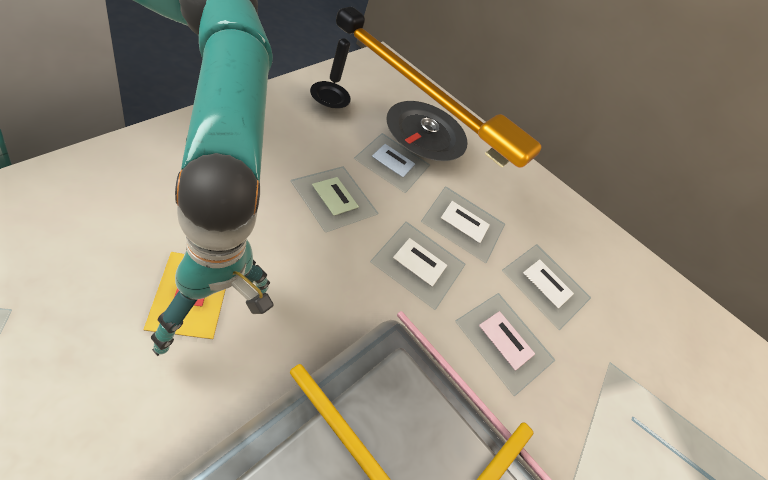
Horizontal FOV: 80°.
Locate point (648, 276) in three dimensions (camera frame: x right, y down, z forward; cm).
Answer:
(58.7, 8.1, 100.9)

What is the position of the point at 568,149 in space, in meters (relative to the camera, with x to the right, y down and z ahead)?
(0.843, -0.414, 2.077)

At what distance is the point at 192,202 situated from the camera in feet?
1.27

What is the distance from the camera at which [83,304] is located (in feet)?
1.98

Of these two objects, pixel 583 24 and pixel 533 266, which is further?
pixel 583 24

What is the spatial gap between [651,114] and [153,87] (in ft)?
6.58

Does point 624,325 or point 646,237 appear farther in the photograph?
point 646,237

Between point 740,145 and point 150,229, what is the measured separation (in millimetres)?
1955

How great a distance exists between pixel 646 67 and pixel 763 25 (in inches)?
13.71

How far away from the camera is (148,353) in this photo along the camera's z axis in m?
0.59

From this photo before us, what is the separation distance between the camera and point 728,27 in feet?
5.02

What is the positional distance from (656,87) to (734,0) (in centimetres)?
34.0

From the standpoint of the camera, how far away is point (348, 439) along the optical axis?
0.52m

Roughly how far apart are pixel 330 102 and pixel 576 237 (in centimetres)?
61.7

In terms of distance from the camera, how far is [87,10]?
1182 mm

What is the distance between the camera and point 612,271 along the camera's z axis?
98.0 centimetres

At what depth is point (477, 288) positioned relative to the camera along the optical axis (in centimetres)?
83.3

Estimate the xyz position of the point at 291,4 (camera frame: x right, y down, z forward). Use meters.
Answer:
(-0.525, -1.337, 2.581)

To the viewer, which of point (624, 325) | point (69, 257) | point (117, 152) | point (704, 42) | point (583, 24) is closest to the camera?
point (69, 257)

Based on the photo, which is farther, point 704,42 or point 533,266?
point 704,42

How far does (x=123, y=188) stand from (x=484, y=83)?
1.83 metres

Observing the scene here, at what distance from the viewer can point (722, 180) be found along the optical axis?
1756 millimetres

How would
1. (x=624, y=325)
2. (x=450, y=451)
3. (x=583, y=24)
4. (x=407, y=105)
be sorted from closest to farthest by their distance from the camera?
(x=450, y=451), (x=624, y=325), (x=407, y=105), (x=583, y=24)
